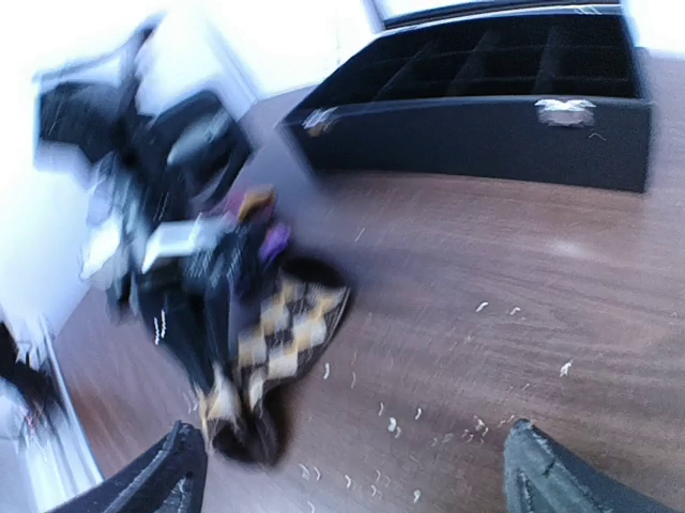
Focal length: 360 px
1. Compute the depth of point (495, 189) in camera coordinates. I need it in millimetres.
279 mm from the camera.
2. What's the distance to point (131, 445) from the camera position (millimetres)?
Maybe 250 mm.
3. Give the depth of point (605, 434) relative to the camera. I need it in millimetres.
Close to 133 mm.
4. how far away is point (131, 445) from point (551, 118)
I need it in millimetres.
Straight line: 424 mm.
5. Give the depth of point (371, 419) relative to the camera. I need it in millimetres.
196 mm, roughly.
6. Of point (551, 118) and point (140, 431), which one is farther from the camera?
Point (140, 431) lies farther out.
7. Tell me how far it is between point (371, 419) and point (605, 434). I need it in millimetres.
130 mm or so.
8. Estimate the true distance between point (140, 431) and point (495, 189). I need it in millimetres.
It's about 369 mm.
